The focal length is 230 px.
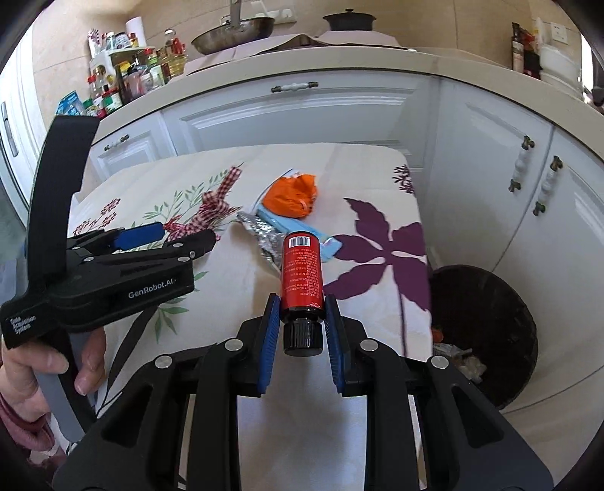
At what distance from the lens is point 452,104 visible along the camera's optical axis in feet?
1.488

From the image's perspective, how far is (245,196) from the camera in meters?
0.267

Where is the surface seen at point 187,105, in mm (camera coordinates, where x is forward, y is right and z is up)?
(506, -321, 383)

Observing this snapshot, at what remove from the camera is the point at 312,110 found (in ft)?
1.807

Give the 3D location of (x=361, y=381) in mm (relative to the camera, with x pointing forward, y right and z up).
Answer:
(65, 19, -45)

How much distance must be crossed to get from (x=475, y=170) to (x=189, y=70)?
89.2 cm

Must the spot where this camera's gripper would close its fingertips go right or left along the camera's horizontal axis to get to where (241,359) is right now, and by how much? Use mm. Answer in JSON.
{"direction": "left", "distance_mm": 23}

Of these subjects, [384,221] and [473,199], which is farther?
[473,199]

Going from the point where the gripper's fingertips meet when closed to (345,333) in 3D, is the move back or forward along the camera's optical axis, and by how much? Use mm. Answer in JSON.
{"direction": "back", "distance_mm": 43}

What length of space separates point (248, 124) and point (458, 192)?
2.019 ft

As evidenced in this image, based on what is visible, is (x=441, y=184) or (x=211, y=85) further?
(x=441, y=184)

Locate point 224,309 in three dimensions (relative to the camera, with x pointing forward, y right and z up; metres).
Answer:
(0.160, -0.058, -0.049)

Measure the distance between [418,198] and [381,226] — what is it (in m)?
0.671

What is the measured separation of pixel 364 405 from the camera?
102 mm

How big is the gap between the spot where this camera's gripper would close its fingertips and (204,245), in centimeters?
9.2

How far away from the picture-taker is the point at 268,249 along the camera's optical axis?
177 millimetres

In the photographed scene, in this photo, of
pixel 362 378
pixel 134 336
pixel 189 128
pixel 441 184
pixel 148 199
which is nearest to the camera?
pixel 362 378

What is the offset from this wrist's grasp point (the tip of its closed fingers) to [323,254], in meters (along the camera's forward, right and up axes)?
(0.055, 0.015, 0.028)

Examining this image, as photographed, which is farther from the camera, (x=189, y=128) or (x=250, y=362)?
(x=189, y=128)

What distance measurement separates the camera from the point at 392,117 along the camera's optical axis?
0.560 meters

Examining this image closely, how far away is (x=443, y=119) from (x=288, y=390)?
73.3 centimetres

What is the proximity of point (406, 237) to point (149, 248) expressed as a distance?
26.2cm

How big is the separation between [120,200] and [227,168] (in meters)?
0.240

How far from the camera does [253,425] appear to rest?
3.94 inches

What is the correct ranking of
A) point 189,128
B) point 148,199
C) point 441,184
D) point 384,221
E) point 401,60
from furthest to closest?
point 441,184
point 189,128
point 401,60
point 148,199
point 384,221

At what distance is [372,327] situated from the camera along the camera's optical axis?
0.137 m

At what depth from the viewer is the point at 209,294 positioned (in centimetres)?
17.1
